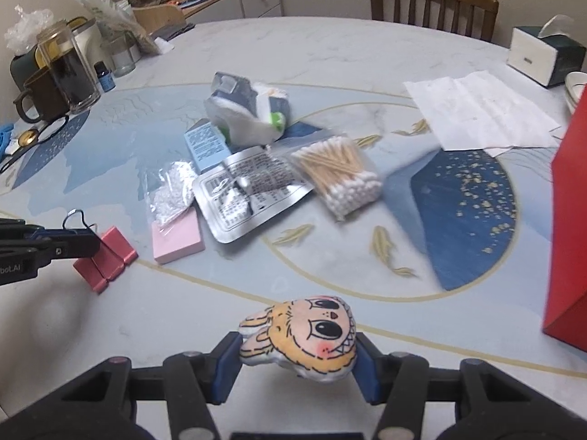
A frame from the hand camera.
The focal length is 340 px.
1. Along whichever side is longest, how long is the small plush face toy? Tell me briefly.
4.6 cm, roughly.
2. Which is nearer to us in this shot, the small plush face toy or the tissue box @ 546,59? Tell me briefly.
The small plush face toy, I think.
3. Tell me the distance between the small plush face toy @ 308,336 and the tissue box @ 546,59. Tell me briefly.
Around 53.5 cm.
